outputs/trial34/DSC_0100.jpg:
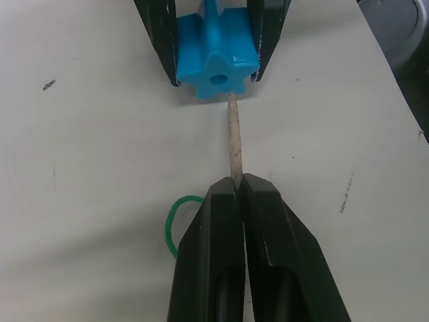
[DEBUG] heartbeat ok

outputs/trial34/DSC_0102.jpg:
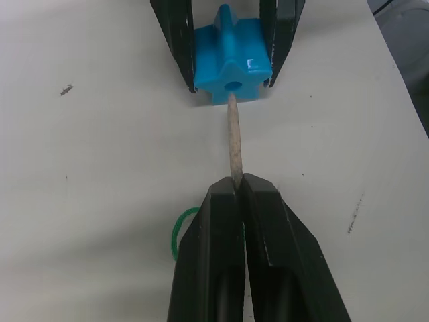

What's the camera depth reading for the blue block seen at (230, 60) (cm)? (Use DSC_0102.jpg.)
Approximately 10.5cm.
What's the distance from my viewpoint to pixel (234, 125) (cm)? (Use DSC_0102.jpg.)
Looks like 11.8cm.
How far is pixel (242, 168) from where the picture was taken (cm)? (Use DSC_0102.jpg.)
The depth is 11.4cm.
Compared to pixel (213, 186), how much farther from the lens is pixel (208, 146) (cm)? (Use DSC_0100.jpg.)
Pixel (208, 146) is farther by 4.0cm.
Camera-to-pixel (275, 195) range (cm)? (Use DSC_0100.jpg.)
It's about 7.5cm away.
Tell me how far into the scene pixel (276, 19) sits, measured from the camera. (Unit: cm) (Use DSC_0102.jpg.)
Its depth is about 10.1cm.
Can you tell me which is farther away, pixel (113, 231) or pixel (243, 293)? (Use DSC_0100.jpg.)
Looks like pixel (113, 231).
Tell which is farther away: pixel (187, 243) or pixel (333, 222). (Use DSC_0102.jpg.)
Pixel (333, 222).
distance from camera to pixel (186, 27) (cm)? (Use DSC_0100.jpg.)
I'd say 11.4cm.
